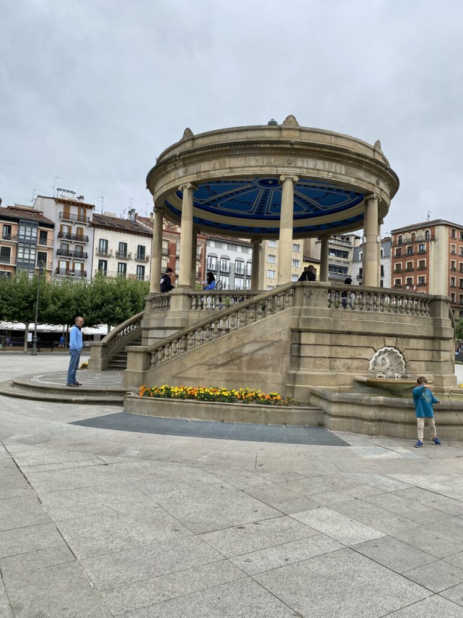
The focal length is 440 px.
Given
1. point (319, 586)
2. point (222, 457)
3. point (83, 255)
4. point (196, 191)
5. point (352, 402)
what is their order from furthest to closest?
1. point (83, 255)
2. point (196, 191)
3. point (352, 402)
4. point (222, 457)
5. point (319, 586)

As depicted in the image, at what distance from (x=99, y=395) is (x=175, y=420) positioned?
359cm

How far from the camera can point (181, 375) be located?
41.7 ft

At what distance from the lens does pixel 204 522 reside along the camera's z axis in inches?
199

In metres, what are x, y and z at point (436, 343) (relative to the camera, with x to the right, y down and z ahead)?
(6.82, 1.13, 14.54)

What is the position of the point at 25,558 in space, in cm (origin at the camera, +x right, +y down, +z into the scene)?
(-194, 235, 411)

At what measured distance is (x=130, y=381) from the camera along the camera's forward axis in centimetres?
1304

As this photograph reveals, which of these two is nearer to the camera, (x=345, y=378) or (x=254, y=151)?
(x=345, y=378)

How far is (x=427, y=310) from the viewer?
14.9m

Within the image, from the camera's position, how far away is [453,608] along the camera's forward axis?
3512mm

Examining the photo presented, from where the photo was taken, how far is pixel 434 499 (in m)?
6.12

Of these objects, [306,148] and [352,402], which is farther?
[306,148]

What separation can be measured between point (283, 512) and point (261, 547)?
3.38 feet

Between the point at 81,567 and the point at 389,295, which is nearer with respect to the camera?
the point at 81,567

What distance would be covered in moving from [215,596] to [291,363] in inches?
362

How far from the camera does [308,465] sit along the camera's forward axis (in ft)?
25.0

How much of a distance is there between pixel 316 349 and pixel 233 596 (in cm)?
930

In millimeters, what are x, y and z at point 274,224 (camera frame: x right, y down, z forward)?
(2346, -4577, 23766)

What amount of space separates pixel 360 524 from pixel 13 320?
5181cm

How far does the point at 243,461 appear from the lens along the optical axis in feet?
25.3

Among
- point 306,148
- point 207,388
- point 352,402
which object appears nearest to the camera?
point 352,402

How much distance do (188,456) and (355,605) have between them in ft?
15.6

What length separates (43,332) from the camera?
211 feet
